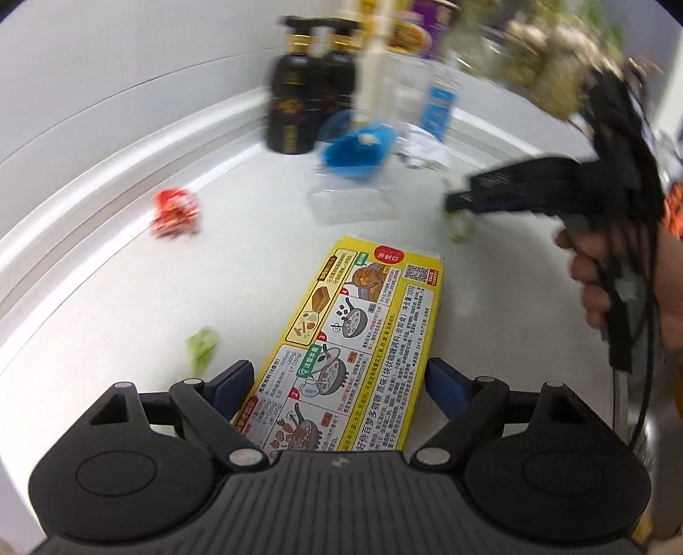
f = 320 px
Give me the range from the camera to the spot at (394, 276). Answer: 20.6 cm, roughly.
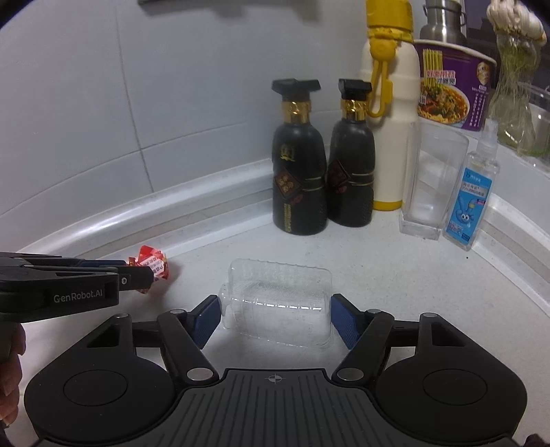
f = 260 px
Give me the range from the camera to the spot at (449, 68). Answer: 19.3 cm, roughly.
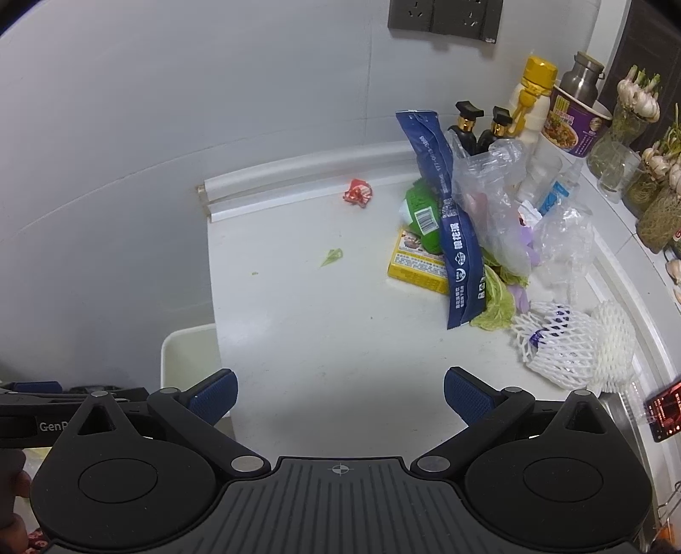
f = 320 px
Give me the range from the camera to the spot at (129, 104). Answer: 25.9 cm, roughly.
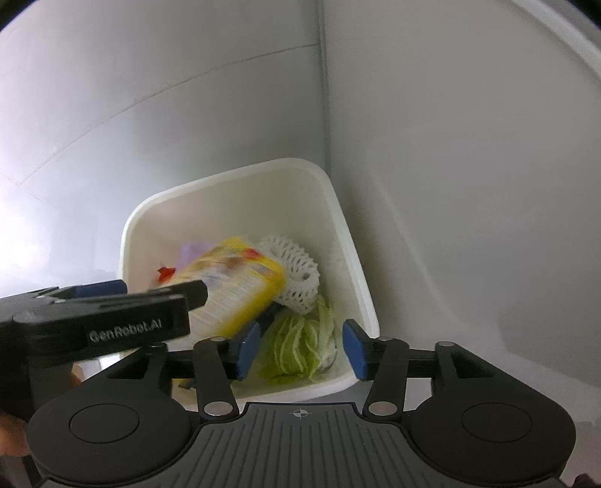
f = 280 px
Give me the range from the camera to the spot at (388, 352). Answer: 8.4 cm, roughly.
